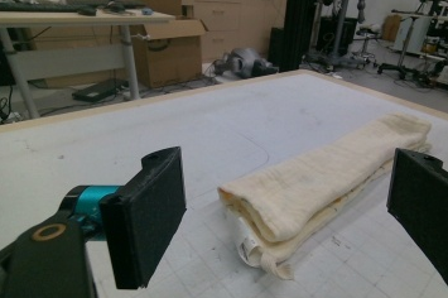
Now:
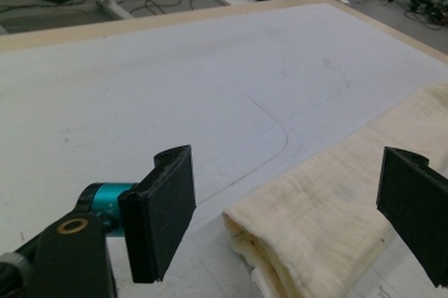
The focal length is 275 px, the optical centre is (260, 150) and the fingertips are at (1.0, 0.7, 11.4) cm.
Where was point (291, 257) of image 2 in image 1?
[264, 211]
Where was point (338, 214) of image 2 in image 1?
[300, 191]
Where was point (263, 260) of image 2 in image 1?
[246, 218]
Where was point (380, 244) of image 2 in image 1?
[333, 211]
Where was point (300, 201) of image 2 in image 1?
[273, 185]
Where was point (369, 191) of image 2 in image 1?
[323, 178]
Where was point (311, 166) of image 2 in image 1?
[281, 165]
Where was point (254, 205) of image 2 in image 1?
[239, 184]
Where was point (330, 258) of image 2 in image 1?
[291, 213]
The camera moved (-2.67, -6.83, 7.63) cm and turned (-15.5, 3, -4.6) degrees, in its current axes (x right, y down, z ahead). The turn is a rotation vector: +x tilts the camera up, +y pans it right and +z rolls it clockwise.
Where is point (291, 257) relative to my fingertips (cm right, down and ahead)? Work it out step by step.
Match in image 1: (264, 211)
Lens distortion: small
Corrected for the turn = (264, 211) rotated by (15.5, -3, 4.6) degrees = (248, 135)
Parallax in y = 135 - 257 = -122 px
Pixels from centre = 135 - 150 = -15 px
Depth = (focal length × move down - pixels from centre × move ahead) / parallax = (275 × (-6.83) - (-15) × 7.63) / (-122) = (-1878.25 - (-114.45)) / (-122) = -1763.8 / (-122) = 14.5 cm
Right of the camera = (x - centre x) × depth / focal length = (291 - 260) × 14.5 / 275 = 1.6 cm
Down from the camera = (y - centre y) × depth / focal length = (257 - 150) × 14.5 / 275 = 5.6 cm
From the fingertips = (right, down, depth) - fingertips = (1.6, 5.6, 14.5) - (1.0, 0.7, 11.4) = (0.6, 4.9, 3.1) cm
Is that point where the fingertips would close? no
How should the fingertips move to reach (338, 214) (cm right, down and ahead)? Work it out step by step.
Match in image 1: (300, 191)
Lens distortion: small
Corrected for the turn = (300, 191) rotated by (15.5, -3, 4.6) degrees = (285, 119)
Parallax in y = 119 - 214 = -95 px
Pixels from centre = 119 - 150 = -31 px
Depth = (focal length × move down - pixels from centre × move ahead) / parallax = (275 × (-6.83) - (-31) × 7.63) / (-95) = (-1878.25 - (-236.53)) / (-95) = -1641.72 / (-95) = 17.3 cm
Right of the camera = (x - centre x) × depth / focal length = (338 - 260) × 17.3 / 275 = 4.9 cm
Down from the camera = (y - centre y) × depth / focal length = (214 - 150) × 17.3 / 275 = 4.0 cm
From the fingertips = (right, down, depth) - fingertips = (4.9, 4.0, 17.3) - (1.0, 0.7, 11.4) = (3.9, 3.3, 5.9) cm
Is that point where the fingertips would close? no
